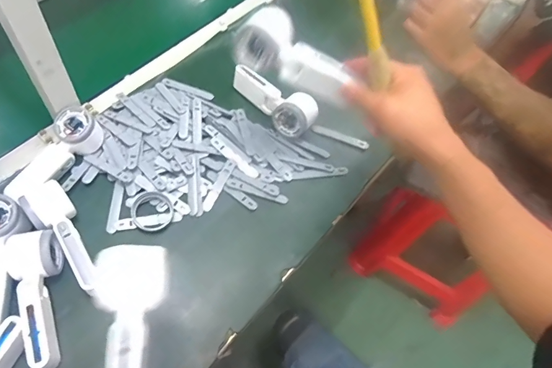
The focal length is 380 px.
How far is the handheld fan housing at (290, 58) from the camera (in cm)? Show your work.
Edges: (238, 28), (355, 79)
Actual span ≈ 15.3 cm
Span in the image = sqrt((355 - 238)^2 + (79 - 28)^2) = 128 px
Depth = focal length * actual span / span in the image = 380 * 15.3 / 128 = 45.4 cm
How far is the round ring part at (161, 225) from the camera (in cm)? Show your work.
Edges: (130, 211), (174, 211)
Actual span ≈ 6.4 cm
Span in the image = 174 - 130 = 44 px
Depth = focal length * actual span / span in the image = 380 * 6.4 / 44 = 55.3 cm
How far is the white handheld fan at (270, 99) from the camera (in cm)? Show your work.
Edges: (233, 82), (316, 119)
Actual span ≈ 15.3 cm
Span in the image = sqrt((316 - 233)^2 + (119 - 82)^2) = 91 px
Depth = focal length * actual span / span in the image = 380 * 15.3 / 91 = 63.9 cm
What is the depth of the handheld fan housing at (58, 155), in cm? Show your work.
Edges: (3, 192), (101, 126)
Actual span ≈ 17.0 cm
Span in the image = sqrt((101 - 3)^2 + (192 - 126)^2) = 118 px
Depth = focal length * actual span / span in the image = 380 * 17.0 / 118 = 54.7 cm
